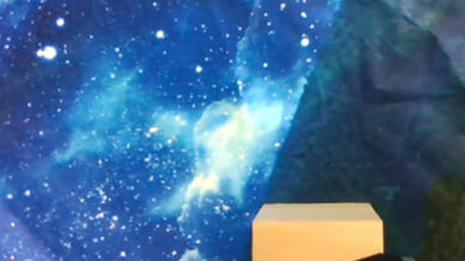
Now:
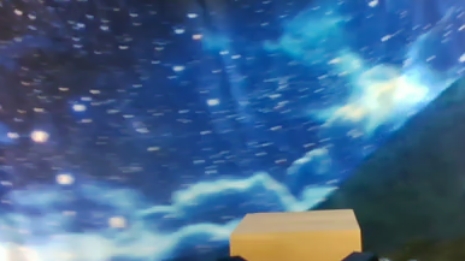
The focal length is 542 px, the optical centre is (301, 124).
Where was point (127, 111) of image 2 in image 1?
out of view
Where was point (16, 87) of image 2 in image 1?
out of view
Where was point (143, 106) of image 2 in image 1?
out of view
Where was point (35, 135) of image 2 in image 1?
out of view
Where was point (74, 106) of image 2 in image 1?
out of view
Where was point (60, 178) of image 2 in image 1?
out of view
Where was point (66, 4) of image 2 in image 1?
out of view
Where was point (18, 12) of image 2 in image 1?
out of view
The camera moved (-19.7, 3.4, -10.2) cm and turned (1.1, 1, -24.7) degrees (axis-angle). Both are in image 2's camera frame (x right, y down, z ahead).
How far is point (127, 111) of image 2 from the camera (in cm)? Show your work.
In image 1: out of view, so can't triangulate
Depth ≈ 40.7 cm
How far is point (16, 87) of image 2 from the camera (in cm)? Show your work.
In image 1: out of view, so can't triangulate
Depth ≈ 40.6 cm
